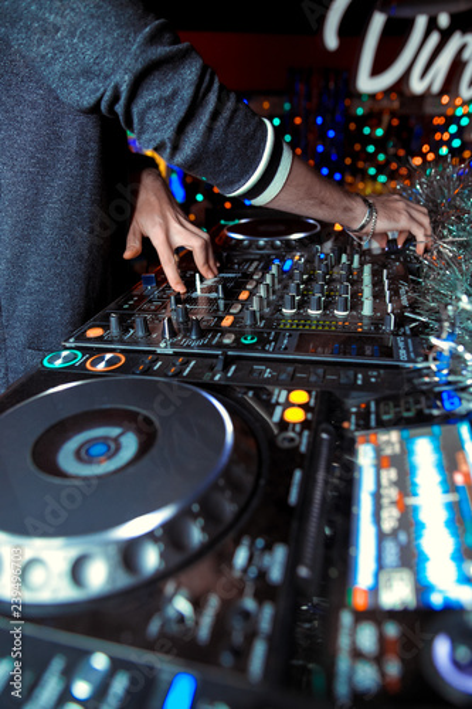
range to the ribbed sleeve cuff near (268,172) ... 0.892 m.
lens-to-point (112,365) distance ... 0.806 m.
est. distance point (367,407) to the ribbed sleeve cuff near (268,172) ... 0.342 m.
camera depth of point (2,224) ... 0.977 m.
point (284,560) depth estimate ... 0.570 m.
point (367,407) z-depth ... 0.708 m.
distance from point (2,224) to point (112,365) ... 0.309 m.
